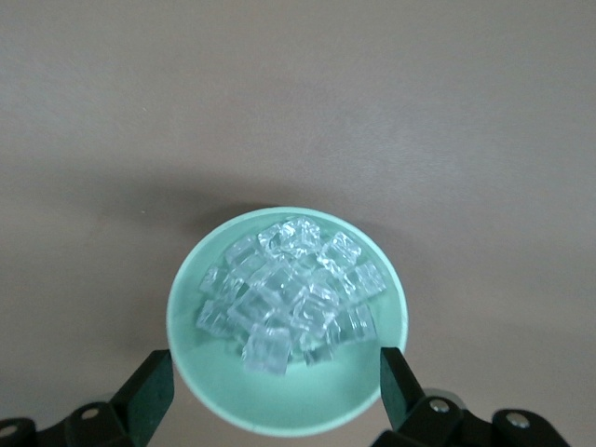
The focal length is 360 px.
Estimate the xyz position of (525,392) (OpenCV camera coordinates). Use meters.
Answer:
(0.162, 0.121, 0.257)

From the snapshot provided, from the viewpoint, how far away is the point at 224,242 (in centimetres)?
20.9

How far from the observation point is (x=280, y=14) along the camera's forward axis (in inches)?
8.88

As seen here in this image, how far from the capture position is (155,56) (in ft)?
0.754

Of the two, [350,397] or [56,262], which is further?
[56,262]

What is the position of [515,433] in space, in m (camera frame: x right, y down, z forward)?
(0.055, 0.053, 0.091)

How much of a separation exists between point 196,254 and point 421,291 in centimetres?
15.2

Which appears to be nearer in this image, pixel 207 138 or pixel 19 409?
pixel 207 138

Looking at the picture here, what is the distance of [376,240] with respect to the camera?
24.4 centimetres

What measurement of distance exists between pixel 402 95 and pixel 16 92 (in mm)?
252

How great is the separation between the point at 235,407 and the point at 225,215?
119 mm

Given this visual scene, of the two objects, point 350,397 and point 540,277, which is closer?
point 350,397

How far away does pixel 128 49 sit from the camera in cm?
22.9

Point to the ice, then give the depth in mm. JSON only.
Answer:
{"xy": [290, 295], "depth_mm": 220}

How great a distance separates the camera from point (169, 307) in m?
0.205

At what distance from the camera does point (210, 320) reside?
0.222 meters

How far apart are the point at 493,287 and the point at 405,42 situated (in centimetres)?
17.3

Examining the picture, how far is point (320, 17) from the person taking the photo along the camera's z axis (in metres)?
0.226

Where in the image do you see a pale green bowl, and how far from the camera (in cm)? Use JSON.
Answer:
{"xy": [213, 372], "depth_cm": 21.7}
